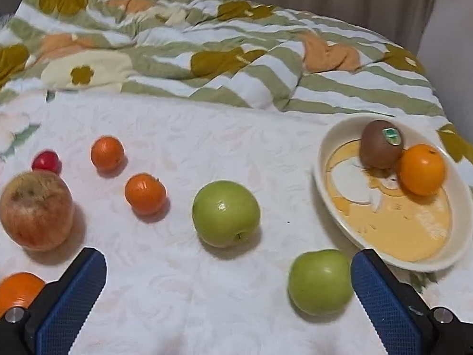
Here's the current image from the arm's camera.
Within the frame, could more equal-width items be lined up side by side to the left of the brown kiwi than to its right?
Yes
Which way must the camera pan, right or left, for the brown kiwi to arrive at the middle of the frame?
Right
